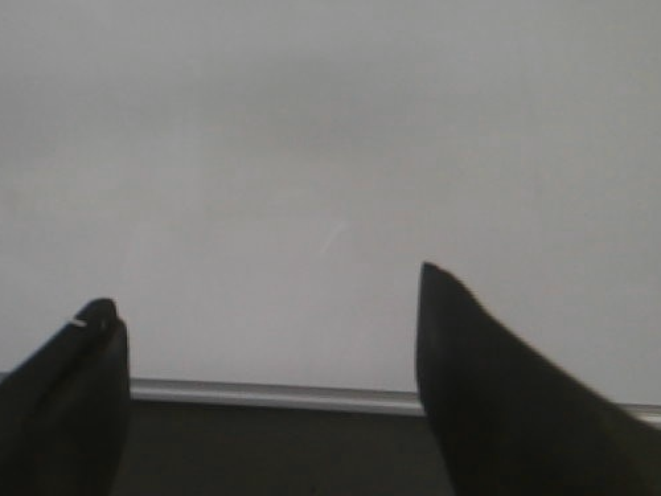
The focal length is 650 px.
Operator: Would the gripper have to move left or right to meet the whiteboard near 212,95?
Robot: Pretty sure it's left.
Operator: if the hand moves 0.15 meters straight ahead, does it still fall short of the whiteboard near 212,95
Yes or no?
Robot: Yes
